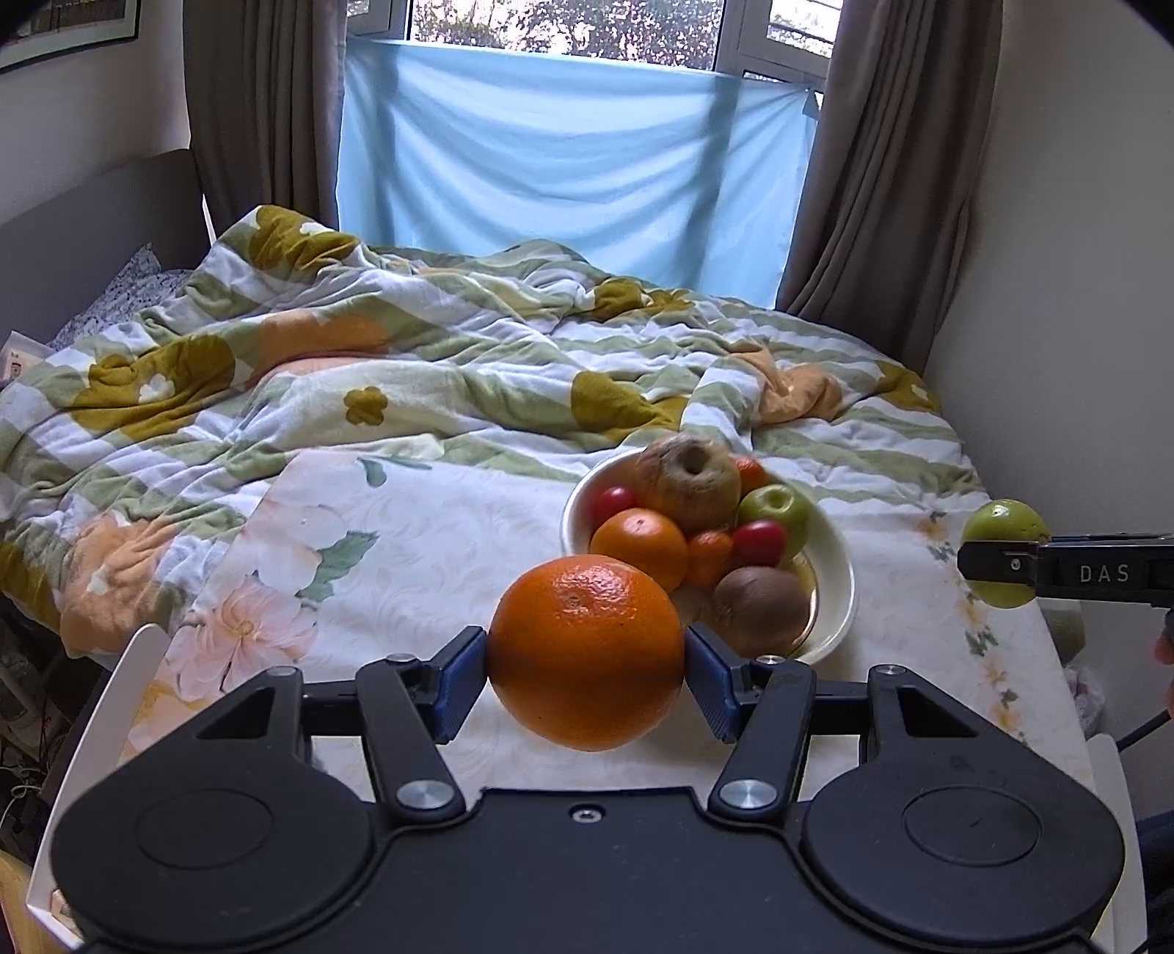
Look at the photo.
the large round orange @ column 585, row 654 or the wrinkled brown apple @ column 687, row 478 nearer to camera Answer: the large round orange
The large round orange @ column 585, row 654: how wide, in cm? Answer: about 5.1 centimeters
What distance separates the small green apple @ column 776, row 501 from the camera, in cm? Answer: about 35.5 centimeters
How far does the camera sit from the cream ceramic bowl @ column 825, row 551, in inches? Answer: about 14.3 inches
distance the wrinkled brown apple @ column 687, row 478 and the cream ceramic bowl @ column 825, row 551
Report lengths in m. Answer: about 0.119 meters
